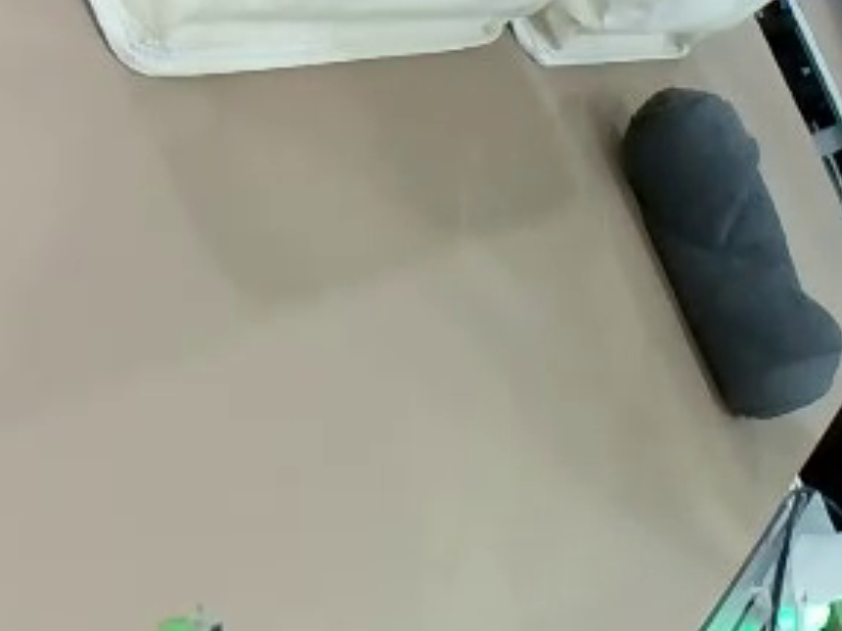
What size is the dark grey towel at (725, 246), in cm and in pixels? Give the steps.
Real size ≈ 21.0 cm
Opposite edges: (657, 95), (799, 408)
Size in pixels = sqrt((799 - 657)^2 + (408 - 95)^2) = 344 px
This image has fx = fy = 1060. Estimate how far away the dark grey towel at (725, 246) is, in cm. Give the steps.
Distance = focal length * real size / size in pixels = 1060 * 21.0 / 344 = 64.7 cm
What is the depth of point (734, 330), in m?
0.629
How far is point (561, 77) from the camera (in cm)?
63.1
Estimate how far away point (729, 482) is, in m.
0.625
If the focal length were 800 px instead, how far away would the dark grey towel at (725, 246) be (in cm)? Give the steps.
Distance = focal length * real size / size in pixels = 800 * 21.0 / 344 = 48.8 cm
